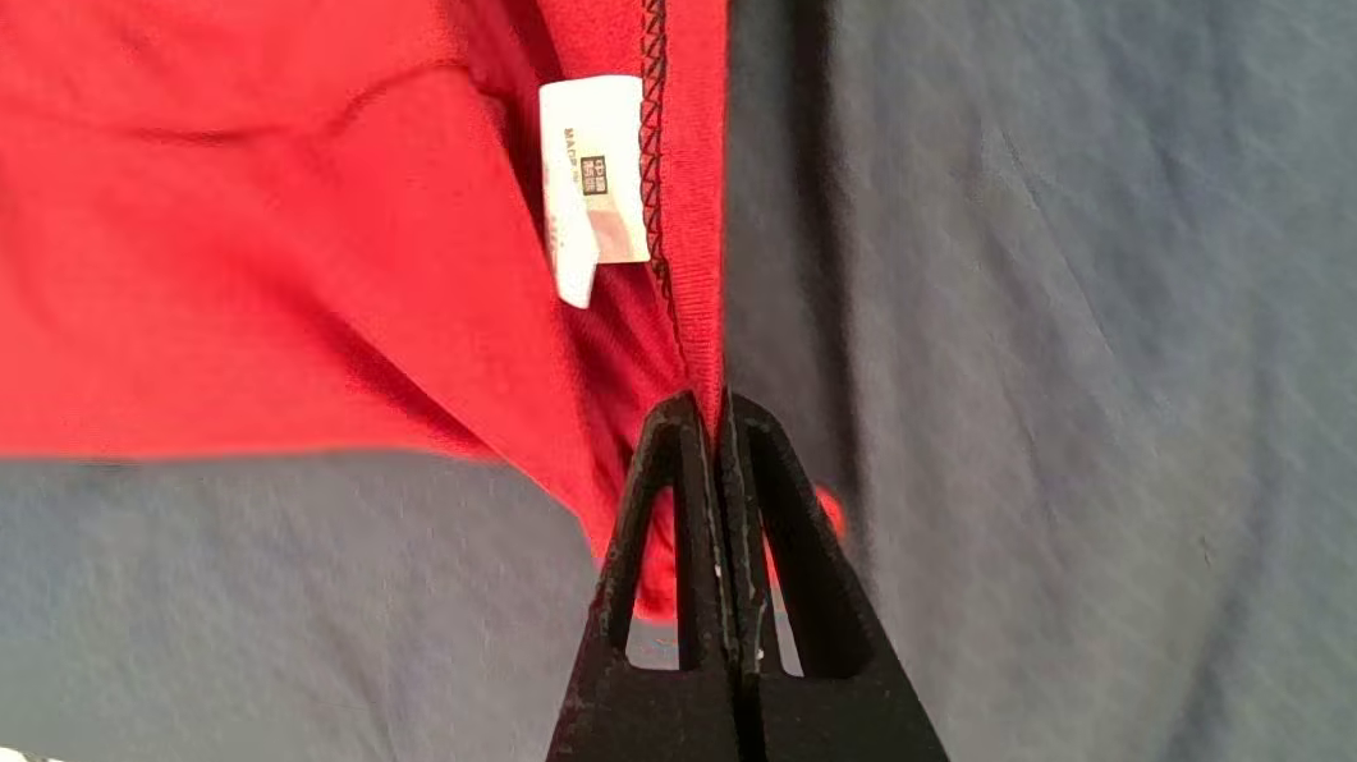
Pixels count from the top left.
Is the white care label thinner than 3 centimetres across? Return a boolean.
true
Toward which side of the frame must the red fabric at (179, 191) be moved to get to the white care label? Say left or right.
right
